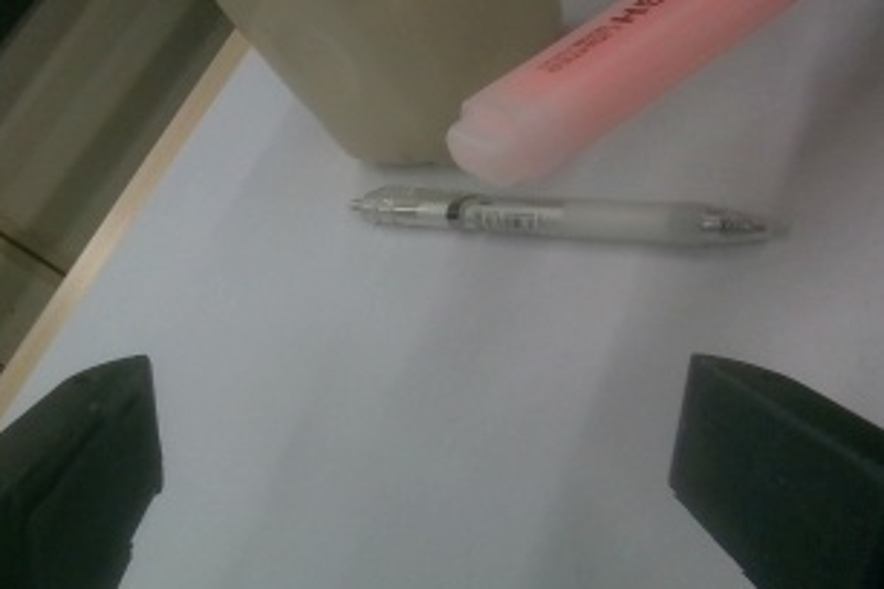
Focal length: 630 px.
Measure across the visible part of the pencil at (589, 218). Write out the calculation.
Physical span ~ 14.5 cm
Endpoints: (353, 205), (780, 230)
Apparent span = sqrt((780 - 353)**2 + (230 - 205)**2) = 428 px
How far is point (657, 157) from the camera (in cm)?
18.9
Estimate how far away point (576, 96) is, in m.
0.119
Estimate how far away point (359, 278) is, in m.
0.241
